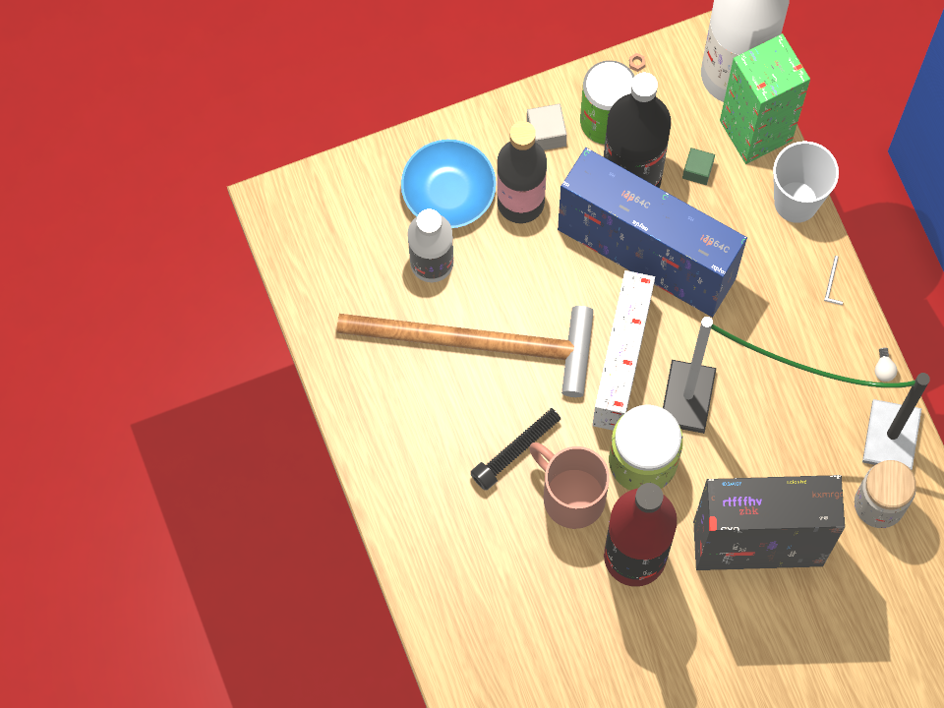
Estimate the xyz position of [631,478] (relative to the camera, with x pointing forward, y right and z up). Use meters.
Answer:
(3.147, 0.190, -0.148)

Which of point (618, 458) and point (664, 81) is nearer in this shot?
point (618, 458)

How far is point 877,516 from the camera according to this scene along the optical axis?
10.296 feet

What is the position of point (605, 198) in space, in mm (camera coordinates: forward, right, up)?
(3150, 159, 186)

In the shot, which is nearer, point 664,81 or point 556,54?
point 664,81

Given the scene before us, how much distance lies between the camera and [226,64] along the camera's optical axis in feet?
14.225

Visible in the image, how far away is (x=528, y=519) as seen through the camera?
3.199 meters

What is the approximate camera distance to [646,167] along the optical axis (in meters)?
3.192

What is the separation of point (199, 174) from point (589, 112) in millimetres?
1177

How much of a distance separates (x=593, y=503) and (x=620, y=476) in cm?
8.7

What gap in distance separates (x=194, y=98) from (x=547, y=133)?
1.167 metres

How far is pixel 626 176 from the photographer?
3158mm

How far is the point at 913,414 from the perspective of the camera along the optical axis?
126.69 inches

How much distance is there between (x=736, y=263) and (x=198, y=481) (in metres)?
1.252

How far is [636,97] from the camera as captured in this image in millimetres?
3045

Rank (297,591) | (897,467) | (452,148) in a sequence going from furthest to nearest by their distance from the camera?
1. (297,591)
2. (452,148)
3. (897,467)

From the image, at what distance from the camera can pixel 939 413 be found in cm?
415.4

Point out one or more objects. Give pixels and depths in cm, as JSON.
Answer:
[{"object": "bulb", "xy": [885, 367], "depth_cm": 322.3}, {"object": "jar", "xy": [645, 447], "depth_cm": 310.4}]
